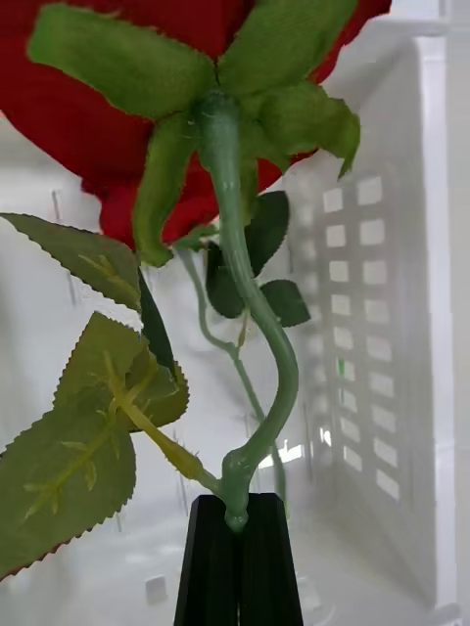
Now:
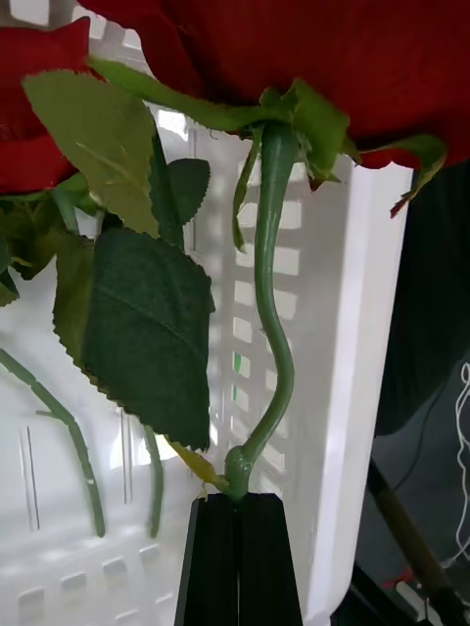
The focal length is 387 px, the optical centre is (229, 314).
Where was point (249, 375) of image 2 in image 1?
[354, 378]
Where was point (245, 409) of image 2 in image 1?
[354, 410]
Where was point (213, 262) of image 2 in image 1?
[310, 281]
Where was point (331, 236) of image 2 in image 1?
[412, 245]
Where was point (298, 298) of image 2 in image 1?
[389, 304]
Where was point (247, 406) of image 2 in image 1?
[355, 407]
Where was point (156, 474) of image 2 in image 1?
[279, 474]
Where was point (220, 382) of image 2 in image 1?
[327, 387]
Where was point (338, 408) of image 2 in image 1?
[441, 400]
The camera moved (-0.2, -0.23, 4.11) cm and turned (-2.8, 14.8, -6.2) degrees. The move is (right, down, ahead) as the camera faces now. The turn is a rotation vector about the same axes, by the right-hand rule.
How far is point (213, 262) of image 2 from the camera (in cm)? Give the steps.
Same point in image 1: (310, 281)
Lens distortion: small
Without the rotation = (310, 281) rotated by (2.8, -14.8, 6.2) degrees = (213, 266)
Parallax in y = 266 - 262 = 4 px, too small to triangulate
Depth ≈ 27.0 cm
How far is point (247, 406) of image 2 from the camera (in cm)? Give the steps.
Same point in image 1: (355, 407)
Lens distortion: small
Without the rotation = (355, 407) rotated by (2.8, -14.8, 6.2) degrees = (241, 391)
Parallax in y = 391 - 406 = -15 px
Pixels from centre = 391 - 314 = 77 px
Depth = (focal length × move down - pixels from centre × move ahead) / parallax = (387 × (-0.23) - 77 × 4.11) / (-15) = (-89.01 - 316.47) / (-15) = -405.48 / (-15) = 27.0 cm
